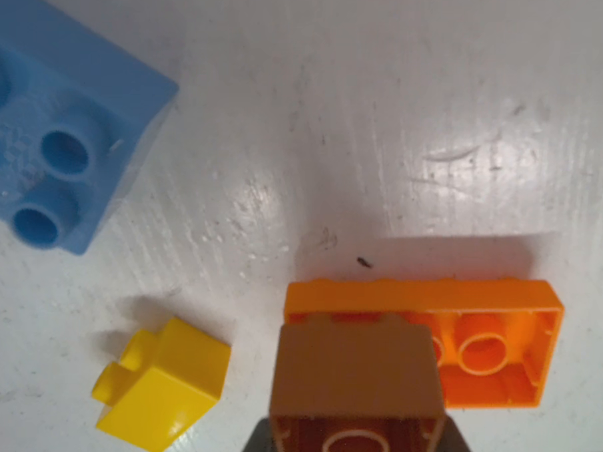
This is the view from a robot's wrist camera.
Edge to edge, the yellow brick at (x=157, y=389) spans 3 cm.
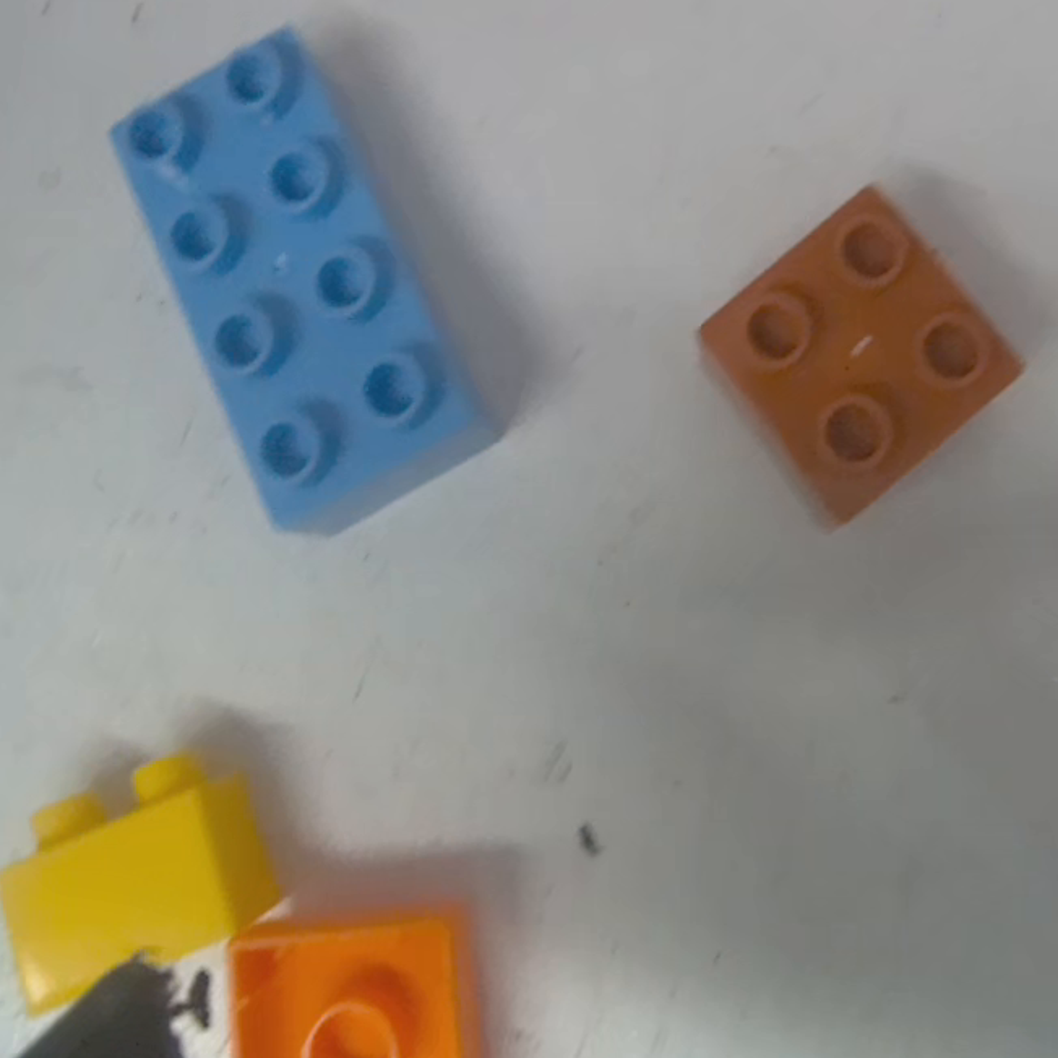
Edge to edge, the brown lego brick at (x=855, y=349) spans 3 cm.
